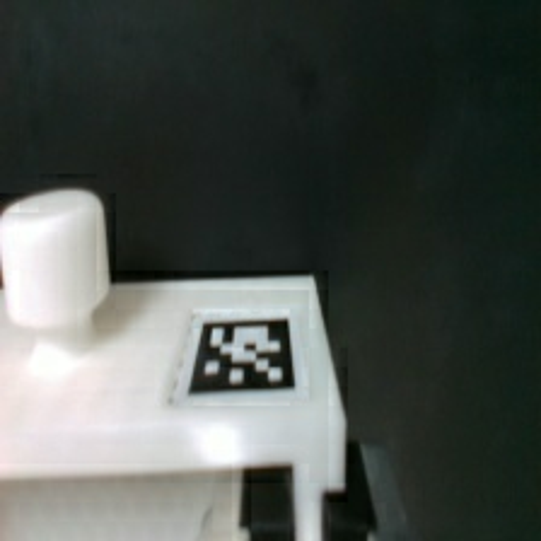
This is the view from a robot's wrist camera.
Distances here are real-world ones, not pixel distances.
### How much distance lies between point column 329, row 204 and point column 235, row 66, point to point?
~3.2 centimetres

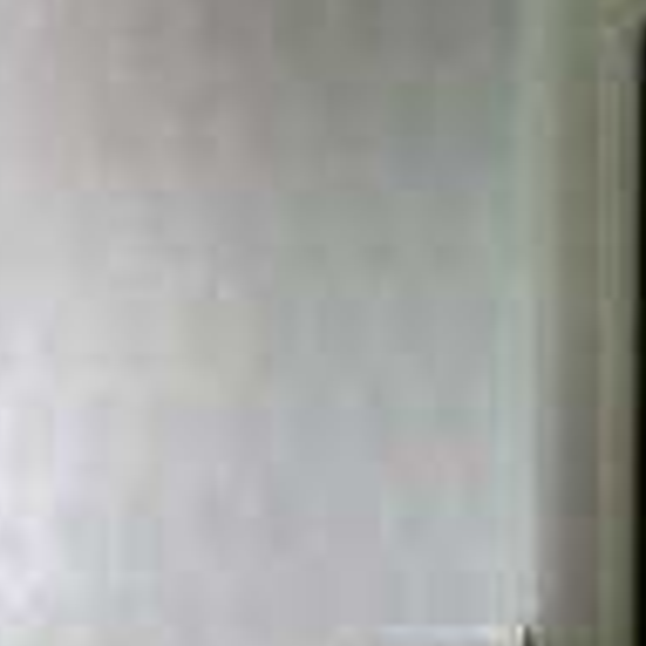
### How much distance lies between point column 363, row 275 and point column 275, row 30, point to point?
~1.7 centimetres

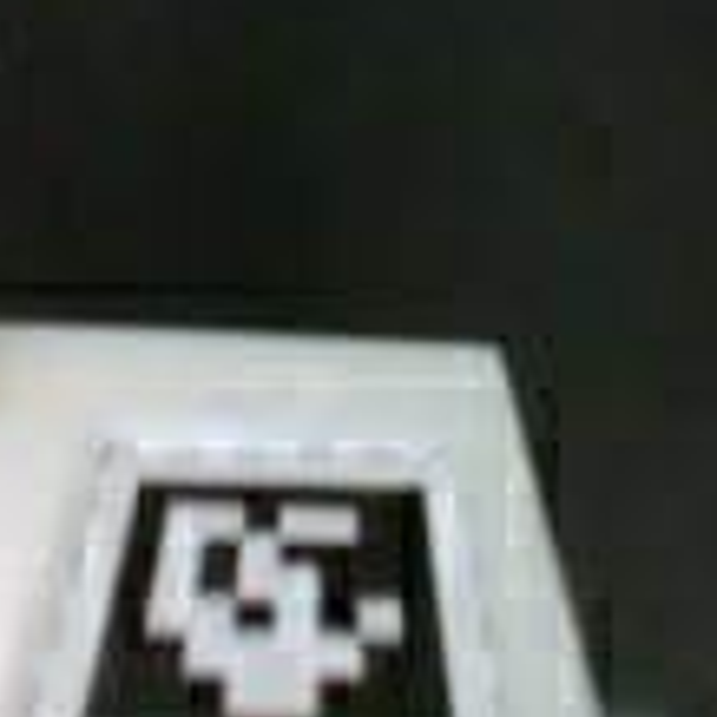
### How much distance lies between point column 174, row 128 and point column 713, row 325, point to point?
~7.5 centimetres

